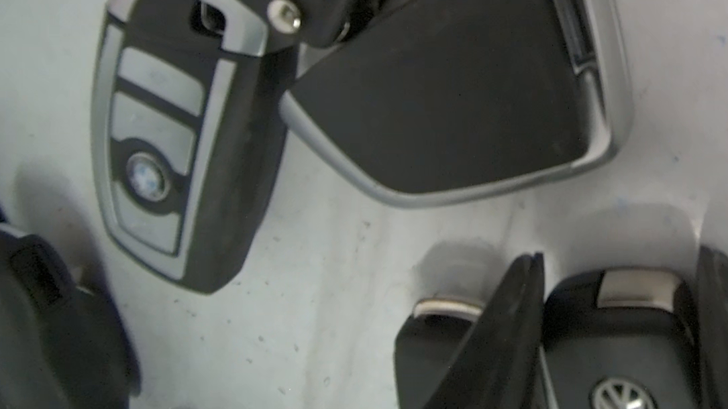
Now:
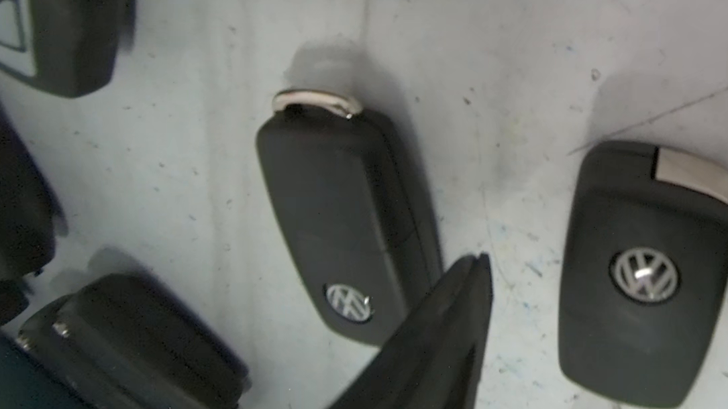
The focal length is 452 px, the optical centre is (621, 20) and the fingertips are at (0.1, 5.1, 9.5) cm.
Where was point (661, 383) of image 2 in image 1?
out of view
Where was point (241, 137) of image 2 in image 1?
[353, 321]
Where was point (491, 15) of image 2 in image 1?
[638, 234]
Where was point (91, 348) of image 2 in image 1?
out of view
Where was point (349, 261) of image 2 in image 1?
out of view
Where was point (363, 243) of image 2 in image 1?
out of view
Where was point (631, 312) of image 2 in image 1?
out of view
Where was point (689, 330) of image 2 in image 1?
out of view
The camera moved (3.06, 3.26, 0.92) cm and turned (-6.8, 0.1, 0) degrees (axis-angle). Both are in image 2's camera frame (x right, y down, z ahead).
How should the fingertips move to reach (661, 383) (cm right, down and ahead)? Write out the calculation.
Same point in image 1: out of view, so can't triangulate
Depth ≈ 9.9 cm
Right of the camera ≈ 0.9 cm
Down from the camera ≈ 7.5 cm
Offset = (right, down, depth) - fingertips = (0.9, 7.5, 9.9) - (0.1, 5.1, 9.5) = (0.8, 2.4, 0.4) cm
Between the fingers? no
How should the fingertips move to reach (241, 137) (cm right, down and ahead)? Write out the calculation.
Same point in image 1: (353, 321)
Lens distortion: small
With the camera's turn undone = (353, 321) rotated by (6.8, -0.1, 0) degrees = (370, 249)
Shift in x = 370 - 241 = 129 px
Pixels from centre = 370 - 621 = -251 px
Depth = (focal length * move right - pixels from centre * move ahead) / shift = (452 * 3.06 - (-251) * 0.92) / 129 = (1383.12 - (-230.92)) / 129 = 1614.04 / 129 = 12.5 cm
Right of the camera ≈ -10.5 cm
Down from the camera ≈ 3.0 cm
Offset = (right, down, depth) - fingertips = (-10.5, 3.0, 12.5) - (0.1, 5.1, 9.5) = (-10.6, -2.1, 3.0) cm
Between the fingers? no
